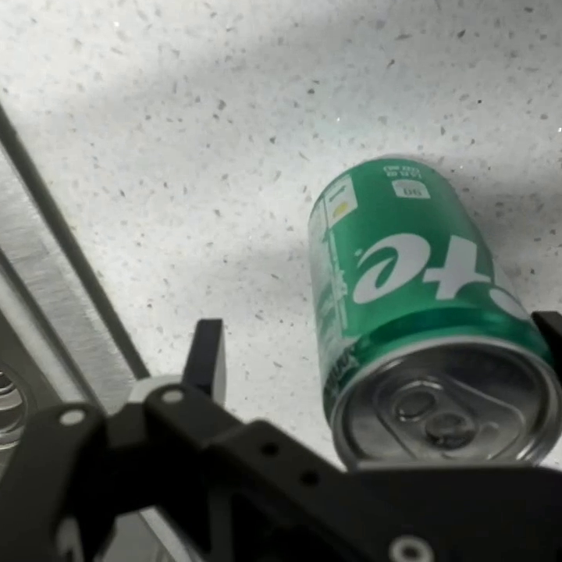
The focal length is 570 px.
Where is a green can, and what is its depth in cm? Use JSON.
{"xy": [442, 393], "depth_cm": 12.8}
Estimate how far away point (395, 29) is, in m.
0.183
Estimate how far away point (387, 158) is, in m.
0.200
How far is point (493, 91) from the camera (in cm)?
19.4
